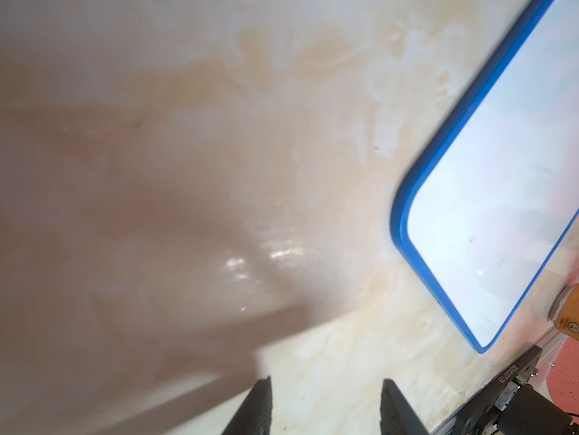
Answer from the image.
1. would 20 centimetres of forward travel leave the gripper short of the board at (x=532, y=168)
No
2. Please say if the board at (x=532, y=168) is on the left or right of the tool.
Right
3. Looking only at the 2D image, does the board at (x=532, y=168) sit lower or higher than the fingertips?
Higher
